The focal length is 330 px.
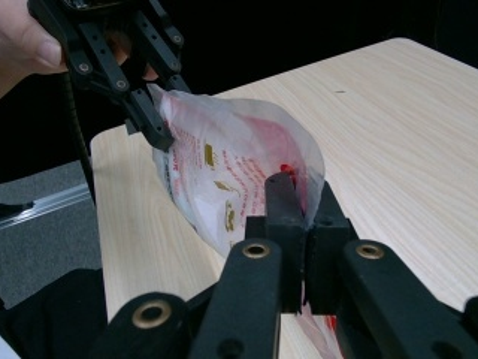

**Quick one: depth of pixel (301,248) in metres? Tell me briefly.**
Pixel (301,248) sits 0.080 m from the camera.

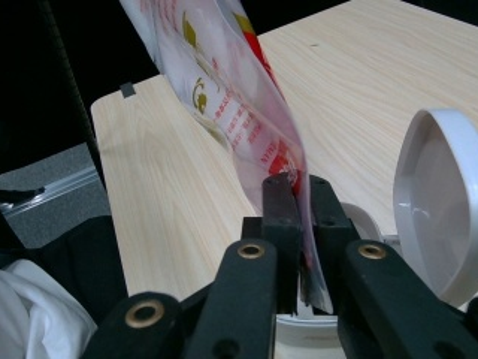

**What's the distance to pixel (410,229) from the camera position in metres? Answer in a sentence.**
Relative to the camera, pixel (410,229) sits at a depth of 0.163 m.

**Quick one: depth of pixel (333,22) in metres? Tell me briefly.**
From the lens, pixel (333,22) is about 0.578 m away.

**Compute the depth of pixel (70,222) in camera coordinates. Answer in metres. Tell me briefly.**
Pixel (70,222) lies at roughly 1.243 m from the camera.

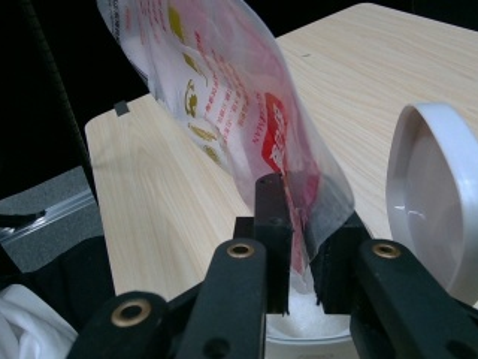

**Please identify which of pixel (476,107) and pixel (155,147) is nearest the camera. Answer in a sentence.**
In the depth comparison of pixel (476,107) and pixel (155,147), the closer one is pixel (476,107).

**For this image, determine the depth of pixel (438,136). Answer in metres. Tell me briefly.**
Pixel (438,136) lies at roughly 0.100 m from the camera.

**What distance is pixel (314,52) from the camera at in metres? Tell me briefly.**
The image puts pixel (314,52) at a depth of 0.538 m.

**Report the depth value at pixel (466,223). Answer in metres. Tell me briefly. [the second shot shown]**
The camera is separated from pixel (466,223) by 0.098 m.

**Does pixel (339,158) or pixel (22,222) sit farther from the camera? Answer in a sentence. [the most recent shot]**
Given pixel (339,158) and pixel (22,222), the farther one from the lens is pixel (22,222).

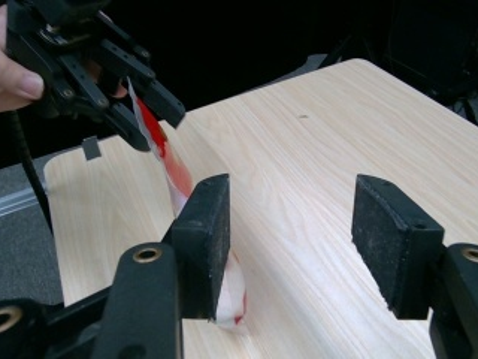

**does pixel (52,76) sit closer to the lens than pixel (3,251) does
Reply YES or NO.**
YES

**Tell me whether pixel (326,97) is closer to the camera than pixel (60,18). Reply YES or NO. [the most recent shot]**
NO

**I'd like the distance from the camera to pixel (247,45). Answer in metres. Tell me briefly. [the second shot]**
The range from the camera to pixel (247,45) is 0.103 m.

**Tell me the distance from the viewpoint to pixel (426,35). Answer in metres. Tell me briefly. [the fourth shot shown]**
The image puts pixel (426,35) at a depth of 1.300 m.

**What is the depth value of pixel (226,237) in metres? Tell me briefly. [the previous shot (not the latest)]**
Pixel (226,237) appears at a camera distance of 0.321 m.

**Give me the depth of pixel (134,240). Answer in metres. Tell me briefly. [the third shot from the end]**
The distance between the lens and pixel (134,240) is 0.346 m.

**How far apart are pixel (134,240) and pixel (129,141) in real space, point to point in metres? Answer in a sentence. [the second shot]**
The direct distance between pixel (134,240) and pixel (129,141) works out to 0.174 m.

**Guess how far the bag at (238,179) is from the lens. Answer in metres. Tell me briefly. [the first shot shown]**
The depth of the bag at (238,179) is 0.166 m.

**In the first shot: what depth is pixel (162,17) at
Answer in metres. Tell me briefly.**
Looking through the camera, pixel (162,17) is about 0.236 m away.

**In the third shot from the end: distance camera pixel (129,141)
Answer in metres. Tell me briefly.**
The camera depth at pixel (129,141) is 0.467 m.

